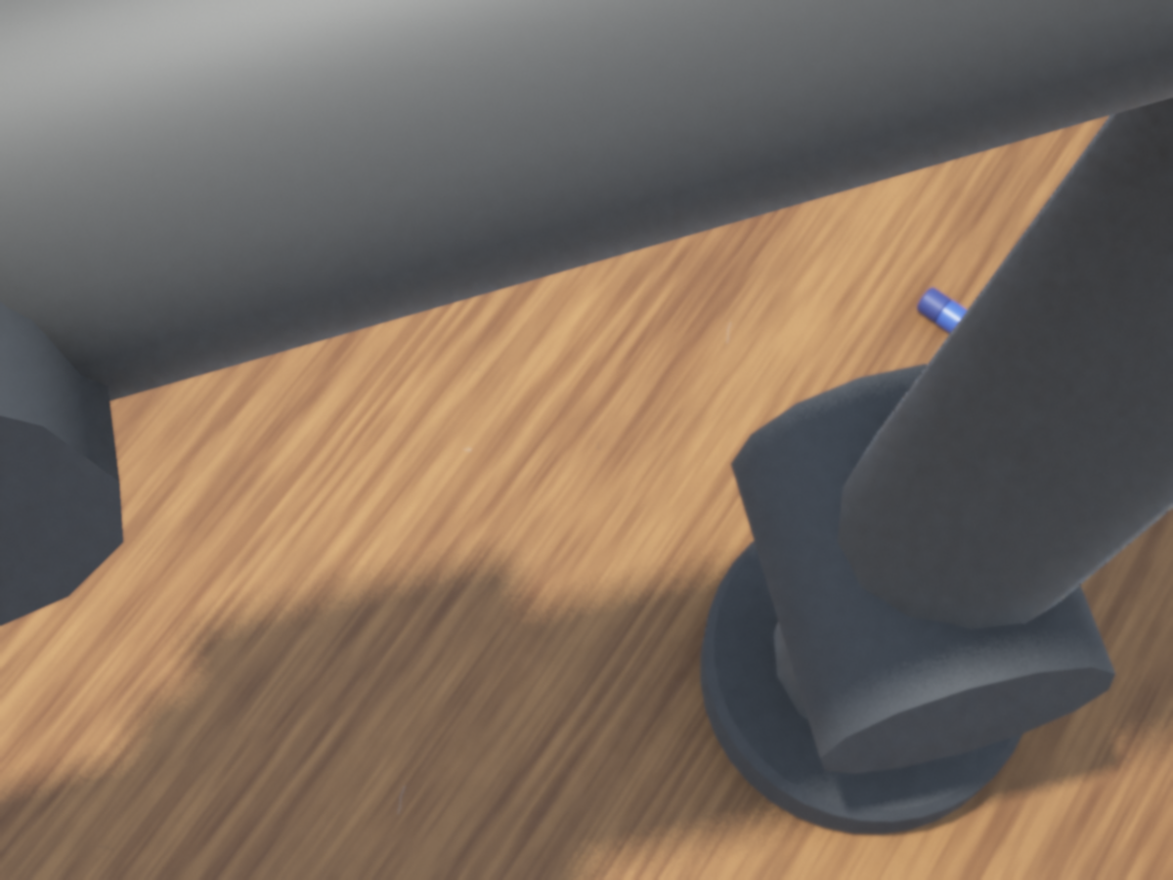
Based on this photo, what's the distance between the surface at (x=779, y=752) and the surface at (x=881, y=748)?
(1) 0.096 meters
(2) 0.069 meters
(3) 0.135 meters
(1)
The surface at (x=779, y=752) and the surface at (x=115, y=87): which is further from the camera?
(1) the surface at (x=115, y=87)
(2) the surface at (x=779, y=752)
(2)
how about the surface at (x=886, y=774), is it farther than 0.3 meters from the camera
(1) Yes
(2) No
(1)
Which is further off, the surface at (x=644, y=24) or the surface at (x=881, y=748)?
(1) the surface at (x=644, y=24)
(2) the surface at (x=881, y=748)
(2)
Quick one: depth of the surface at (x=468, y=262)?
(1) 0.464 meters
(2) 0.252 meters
(2)
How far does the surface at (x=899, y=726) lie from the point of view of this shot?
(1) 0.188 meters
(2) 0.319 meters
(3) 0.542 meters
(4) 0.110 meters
(3)
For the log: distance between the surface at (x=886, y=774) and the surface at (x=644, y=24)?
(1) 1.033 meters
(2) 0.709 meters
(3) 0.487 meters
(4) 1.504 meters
(3)
